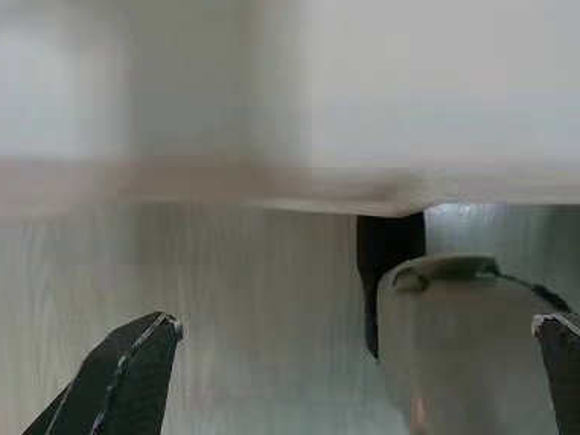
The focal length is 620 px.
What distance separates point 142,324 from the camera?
0.101m

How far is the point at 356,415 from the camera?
0.652 metres

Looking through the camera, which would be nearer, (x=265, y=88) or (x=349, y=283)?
(x=265, y=88)

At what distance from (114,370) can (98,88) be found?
0.116m

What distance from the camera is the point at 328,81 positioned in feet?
0.568

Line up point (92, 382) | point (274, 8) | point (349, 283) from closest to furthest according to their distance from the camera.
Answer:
1. point (92, 382)
2. point (274, 8)
3. point (349, 283)

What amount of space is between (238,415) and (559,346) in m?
0.594

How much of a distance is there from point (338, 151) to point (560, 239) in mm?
521

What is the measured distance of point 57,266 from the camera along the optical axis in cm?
65.3

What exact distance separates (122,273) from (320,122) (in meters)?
0.515

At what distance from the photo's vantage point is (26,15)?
0.592ft

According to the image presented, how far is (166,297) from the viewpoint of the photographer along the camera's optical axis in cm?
64.5

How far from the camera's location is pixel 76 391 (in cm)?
8.2

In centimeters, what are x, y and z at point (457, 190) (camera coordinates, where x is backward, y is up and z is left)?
(-17.8, 0.8, -4.9)

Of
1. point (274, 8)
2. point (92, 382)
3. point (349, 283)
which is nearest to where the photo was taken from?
point (92, 382)

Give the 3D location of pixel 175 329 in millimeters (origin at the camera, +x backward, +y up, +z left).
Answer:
(-111, -20, 20)

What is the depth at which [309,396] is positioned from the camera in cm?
64.9

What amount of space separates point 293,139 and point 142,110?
0.044 m

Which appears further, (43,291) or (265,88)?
(43,291)

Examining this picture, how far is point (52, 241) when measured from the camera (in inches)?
25.68

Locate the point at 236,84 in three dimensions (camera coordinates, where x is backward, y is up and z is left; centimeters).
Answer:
(-17.6, 3.7, 1.5)

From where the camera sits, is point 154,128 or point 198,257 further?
point 198,257

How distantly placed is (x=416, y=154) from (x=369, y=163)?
13mm
